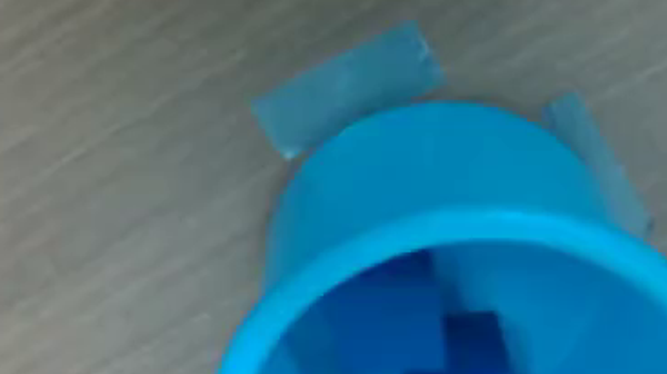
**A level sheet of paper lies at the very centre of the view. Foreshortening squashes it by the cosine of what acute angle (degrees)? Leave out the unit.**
26

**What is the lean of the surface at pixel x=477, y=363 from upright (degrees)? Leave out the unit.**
7

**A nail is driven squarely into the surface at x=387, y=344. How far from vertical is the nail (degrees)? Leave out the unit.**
14

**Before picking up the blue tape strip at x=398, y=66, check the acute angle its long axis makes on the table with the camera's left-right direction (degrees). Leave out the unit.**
27

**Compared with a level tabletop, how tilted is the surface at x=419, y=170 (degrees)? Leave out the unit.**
83

